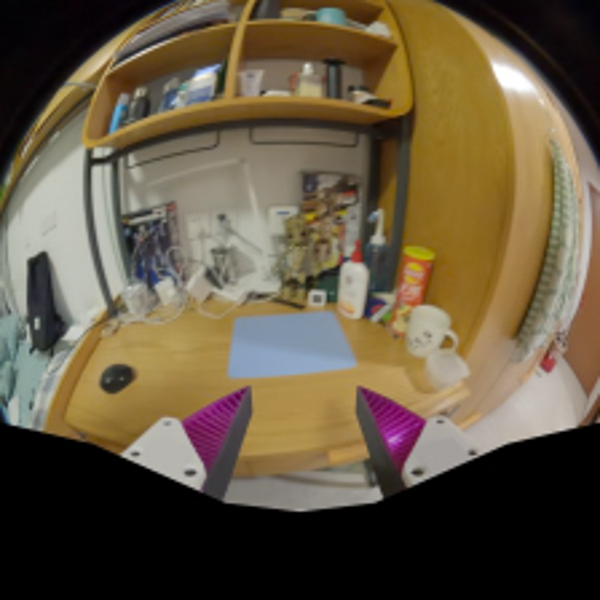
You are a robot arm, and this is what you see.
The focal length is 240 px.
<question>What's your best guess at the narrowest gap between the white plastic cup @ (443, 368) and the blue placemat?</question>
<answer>0.149 meters</answer>
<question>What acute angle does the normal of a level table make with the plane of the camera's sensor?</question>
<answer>31°</answer>
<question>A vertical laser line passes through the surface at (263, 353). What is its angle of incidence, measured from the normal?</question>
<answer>1°</answer>
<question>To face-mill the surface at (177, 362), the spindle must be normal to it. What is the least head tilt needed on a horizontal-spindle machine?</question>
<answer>90°</answer>
